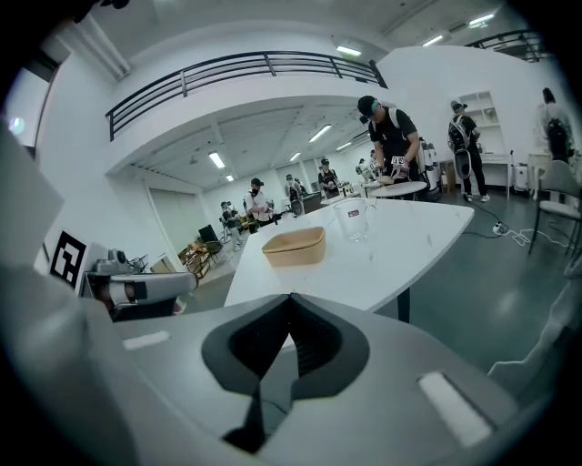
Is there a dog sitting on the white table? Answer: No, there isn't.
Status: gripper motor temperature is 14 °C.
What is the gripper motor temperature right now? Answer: The gripper motor temperature is 14 °C.
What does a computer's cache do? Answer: It keeps frequently used data close at hand so it can be reached faster.
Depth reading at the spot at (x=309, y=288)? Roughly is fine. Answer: 24 cm.
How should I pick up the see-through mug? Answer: Gently, by its handle
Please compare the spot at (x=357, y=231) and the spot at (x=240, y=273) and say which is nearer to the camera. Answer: The spot at (x=357, y=231).
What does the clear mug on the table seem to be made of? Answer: Glass or clear plastic
